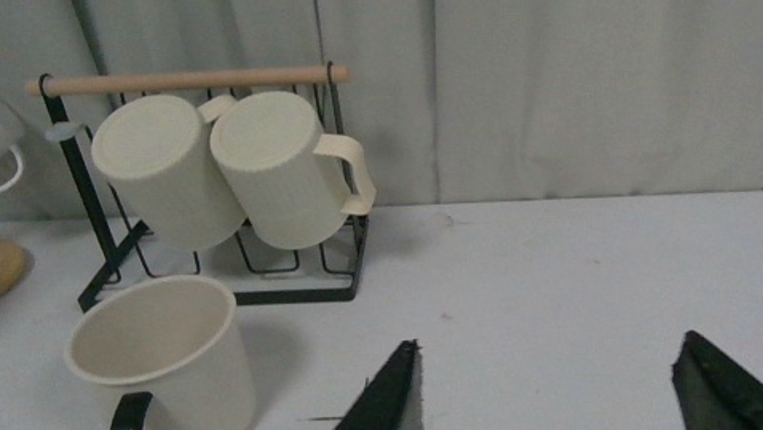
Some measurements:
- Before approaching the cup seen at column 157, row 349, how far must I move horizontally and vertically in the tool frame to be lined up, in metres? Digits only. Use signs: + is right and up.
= [-0.214, -0.221]
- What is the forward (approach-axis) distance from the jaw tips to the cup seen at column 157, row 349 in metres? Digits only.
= 0.237
